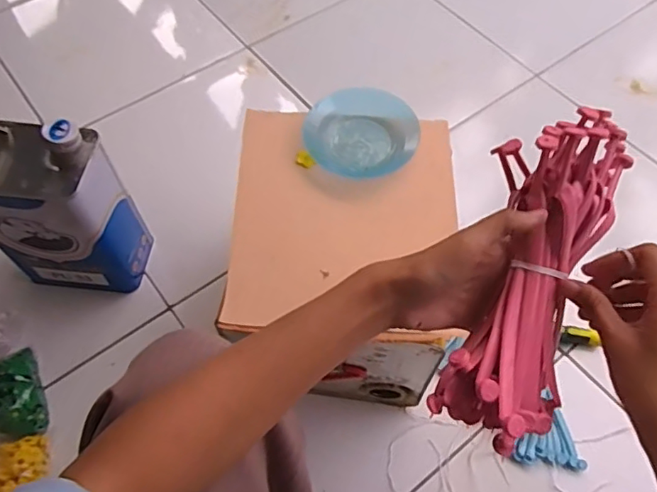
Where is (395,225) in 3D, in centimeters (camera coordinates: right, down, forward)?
(7.4, -2.3, 60.9)

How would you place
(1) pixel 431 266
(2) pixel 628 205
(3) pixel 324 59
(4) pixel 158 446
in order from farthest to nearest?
1. (3) pixel 324 59
2. (2) pixel 628 205
3. (1) pixel 431 266
4. (4) pixel 158 446

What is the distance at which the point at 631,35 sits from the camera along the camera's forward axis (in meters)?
1.091

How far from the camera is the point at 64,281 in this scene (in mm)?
769

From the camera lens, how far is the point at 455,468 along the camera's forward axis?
0.680m

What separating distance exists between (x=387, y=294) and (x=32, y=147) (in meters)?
0.534

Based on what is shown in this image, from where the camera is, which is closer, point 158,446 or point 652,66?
point 158,446

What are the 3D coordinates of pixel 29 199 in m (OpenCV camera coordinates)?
(-0.335, -0.052, 0.614)

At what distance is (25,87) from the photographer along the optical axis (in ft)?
3.483

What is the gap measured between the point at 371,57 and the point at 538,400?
892 millimetres

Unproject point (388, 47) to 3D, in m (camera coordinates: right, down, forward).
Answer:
(0.123, -0.406, 1.121)

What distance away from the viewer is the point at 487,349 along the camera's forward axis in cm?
34.9

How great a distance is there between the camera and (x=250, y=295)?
547mm

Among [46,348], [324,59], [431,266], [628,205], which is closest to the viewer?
[431,266]

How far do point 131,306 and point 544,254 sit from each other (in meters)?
0.618

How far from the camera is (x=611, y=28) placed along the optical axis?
3.624 ft

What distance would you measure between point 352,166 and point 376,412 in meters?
0.328

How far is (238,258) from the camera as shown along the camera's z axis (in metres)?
0.561

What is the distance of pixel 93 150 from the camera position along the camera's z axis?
635 millimetres

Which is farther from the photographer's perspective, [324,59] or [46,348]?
[324,59]

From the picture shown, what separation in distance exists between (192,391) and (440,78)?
0.943 m

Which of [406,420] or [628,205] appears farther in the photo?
[628,205]

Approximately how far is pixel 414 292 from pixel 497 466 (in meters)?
0.443
